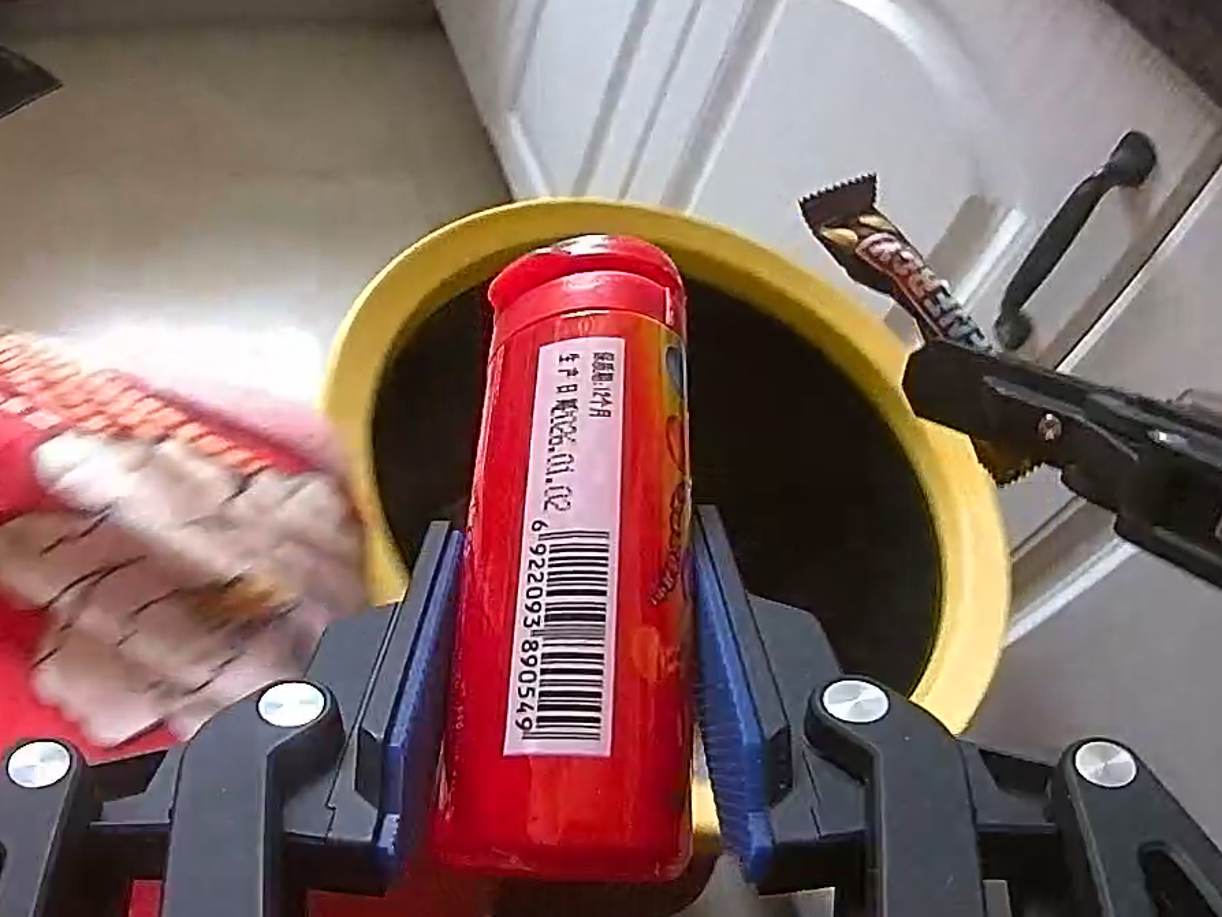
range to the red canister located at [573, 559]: 97mm
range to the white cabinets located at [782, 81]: 531mm
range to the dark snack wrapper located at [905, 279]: 184mm
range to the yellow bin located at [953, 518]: 322mm
